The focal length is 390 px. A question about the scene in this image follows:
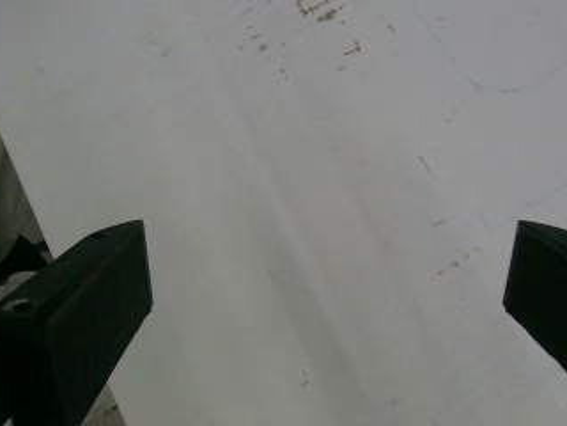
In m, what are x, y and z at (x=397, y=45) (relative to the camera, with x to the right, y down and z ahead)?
(0.082, -0.120, 0.274)

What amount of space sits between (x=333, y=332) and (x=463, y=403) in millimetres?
84

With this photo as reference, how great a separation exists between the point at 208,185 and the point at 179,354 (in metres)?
0.104

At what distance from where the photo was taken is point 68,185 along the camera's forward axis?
0.250m

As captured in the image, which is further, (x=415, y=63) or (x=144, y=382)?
(x=415, y=63)

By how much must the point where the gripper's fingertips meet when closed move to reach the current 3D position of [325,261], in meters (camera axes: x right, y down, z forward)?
(0.015, 0.024, 0.127)

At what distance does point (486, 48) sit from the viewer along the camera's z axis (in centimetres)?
27.4

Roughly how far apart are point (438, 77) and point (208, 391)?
0.834 ft

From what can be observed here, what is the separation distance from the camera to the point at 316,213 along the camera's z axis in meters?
0.246

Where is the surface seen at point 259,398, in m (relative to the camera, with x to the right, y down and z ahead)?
(-0.014, 0.106, 0.221)

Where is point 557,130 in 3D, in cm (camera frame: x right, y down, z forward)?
(18.9, -5.7, 25.9)

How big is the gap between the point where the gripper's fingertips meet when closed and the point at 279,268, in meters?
0.130

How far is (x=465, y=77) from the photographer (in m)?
0.268

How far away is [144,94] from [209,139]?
56 millimetres

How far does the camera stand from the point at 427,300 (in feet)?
0.765

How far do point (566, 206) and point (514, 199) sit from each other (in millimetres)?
34

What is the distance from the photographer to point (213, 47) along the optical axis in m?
0.272

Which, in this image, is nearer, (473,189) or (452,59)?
(473,189)

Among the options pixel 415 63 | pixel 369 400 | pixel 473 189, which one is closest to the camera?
pixel 369 400

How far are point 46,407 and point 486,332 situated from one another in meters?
0.235

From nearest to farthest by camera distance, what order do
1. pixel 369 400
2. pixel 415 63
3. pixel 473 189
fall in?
pixel 369 400 < pixel 473 189 < pixel 415 63

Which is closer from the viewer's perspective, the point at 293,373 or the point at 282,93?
the point at 293,373

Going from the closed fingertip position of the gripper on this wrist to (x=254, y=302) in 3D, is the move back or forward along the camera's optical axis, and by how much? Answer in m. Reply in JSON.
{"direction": "forward", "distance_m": 0.121}

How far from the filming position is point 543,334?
0.084m

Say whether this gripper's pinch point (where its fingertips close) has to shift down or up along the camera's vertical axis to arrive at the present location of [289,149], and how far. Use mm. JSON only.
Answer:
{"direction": "up", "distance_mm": 48}

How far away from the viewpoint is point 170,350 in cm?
22.7

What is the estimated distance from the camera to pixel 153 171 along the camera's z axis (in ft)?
0.827
